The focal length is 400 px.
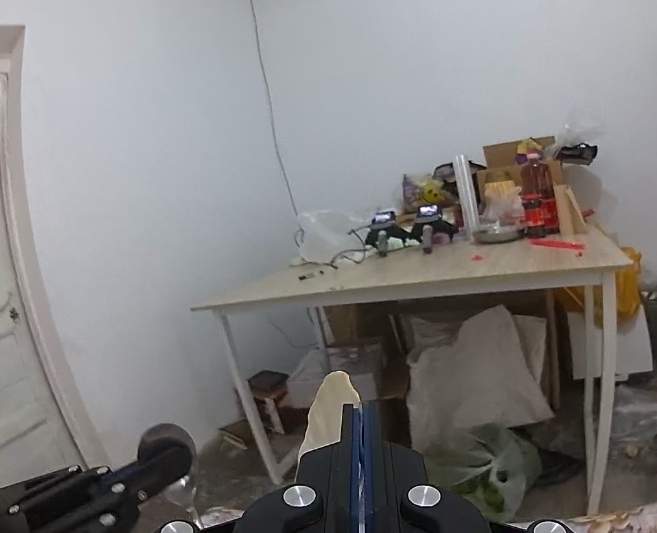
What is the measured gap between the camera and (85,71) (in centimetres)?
139.0

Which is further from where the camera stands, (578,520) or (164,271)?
(164,271)

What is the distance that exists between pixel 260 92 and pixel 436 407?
2177 millimetres

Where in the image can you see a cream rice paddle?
(331,414)

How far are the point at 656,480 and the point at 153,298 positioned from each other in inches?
78.80

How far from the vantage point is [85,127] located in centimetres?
140.6

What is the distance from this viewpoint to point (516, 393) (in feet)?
4.165

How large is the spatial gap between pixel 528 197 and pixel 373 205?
48.42 inches

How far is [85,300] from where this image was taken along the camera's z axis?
4.434 feet

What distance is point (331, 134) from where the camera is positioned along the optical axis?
7.562 ft

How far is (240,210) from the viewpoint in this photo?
2.181 meters

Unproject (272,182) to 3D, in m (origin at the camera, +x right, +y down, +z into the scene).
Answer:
(-0.350, -0.524, 2.443)

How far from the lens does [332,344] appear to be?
1.529 meters

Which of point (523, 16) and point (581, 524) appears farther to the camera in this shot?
point (523, 16)

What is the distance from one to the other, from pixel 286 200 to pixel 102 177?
49.58 inches

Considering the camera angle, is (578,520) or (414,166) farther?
(414,166)

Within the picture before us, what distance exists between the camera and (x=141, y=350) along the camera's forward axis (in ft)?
5.014

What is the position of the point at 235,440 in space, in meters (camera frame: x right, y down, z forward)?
(-0.446, 0.792, 1.691)
